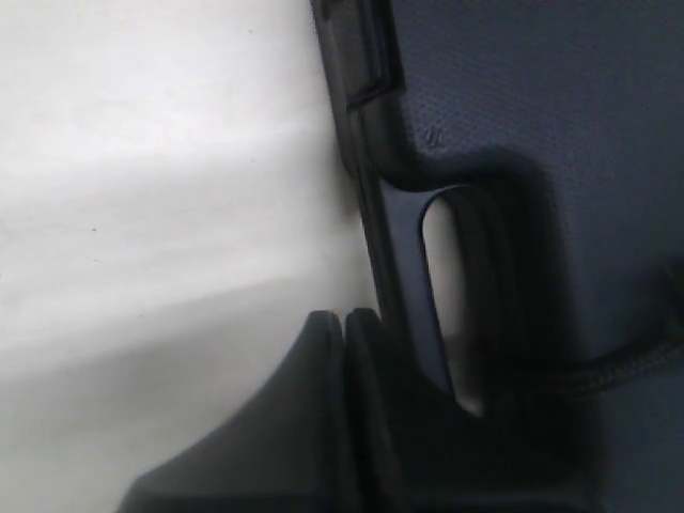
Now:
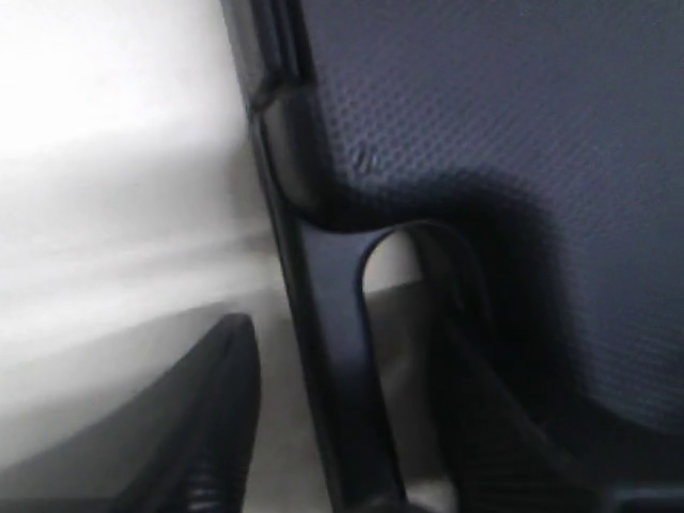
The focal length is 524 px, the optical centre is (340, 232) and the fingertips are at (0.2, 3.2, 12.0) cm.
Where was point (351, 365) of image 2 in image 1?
[416, 288]
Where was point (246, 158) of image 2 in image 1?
[333, 149]
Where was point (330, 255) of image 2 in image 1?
[403, 207]
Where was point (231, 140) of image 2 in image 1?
[323, 135]
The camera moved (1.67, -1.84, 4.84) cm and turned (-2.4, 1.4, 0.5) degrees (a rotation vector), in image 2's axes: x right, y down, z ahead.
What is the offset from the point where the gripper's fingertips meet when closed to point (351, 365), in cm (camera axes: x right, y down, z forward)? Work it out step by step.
Match in image 1: (416, 288)
Lens distortion: small
With the camera's turn undone = (416, 288) rotated by (2.4, -1.4, -0.5) degrees = (403, 265)
Parallax in y = 265 - 365 = -100 px
Pixels from centre = 265 - 232 = 33 px
Depth = (focal length * move down - pixels from centre * move ahead) / parallax = (524 * (-1.84) - 33 * 4.84) / (-100) = (-964.16 - 159.72) / (-100) = -1123.88 / (-100) = 11.2 cm
Right of the camera = (x - centre x) * depth / focal length = (351 - 340) * 11.2 / 524 = 0.2 cm
Down from the camera = (y - centre y) * depth / focal length = (365 - 232) * 11.2 / 524 = 2.8 cm
Offset = (right, down, depth) - fingertips = (0.2, 2.8, 11.2) - (0.2, 3.2, 12.0) = (0.0, -0.4, -0.8) cm
Is that point where the fingertips would close? yes
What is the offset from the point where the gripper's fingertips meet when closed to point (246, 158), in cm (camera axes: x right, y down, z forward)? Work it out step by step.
Match in image 1: (333, 149)
Lens distortion: small
With the camera's turn undone = (333, 149) rotated by (2.4, -1.4, -0.5) degrees = (319, 126)
Parallax in x = 319 - 246 = 73 px
Pixels from centre = 319 - 340 = -21 px
Depth = (focal length * move right - pixels from centre * move ahead) / parallax = (524 * 1.67 - (-21) * 4.84) / 73 = (875.08 - (-101.64)) / 73 = 976.72 / 73 = 13.4 cm
Right of the camera = (x - centre x) * depth / focal length = (246 - 340) * 13.4 / 524 = -2.4 cm
Down from the camera = (y - centre y) * depth / focal length = (158 - 232) * 13.4 / 524 = -1.9 cm
Offset = (right, down, depth) - fingertips = (-2.4, -1.9, 13.4) - (0.2, 3.2, 12.0) = (-2.6, -5.1, 1.4) cm
Is that point where the fingertips would close? no
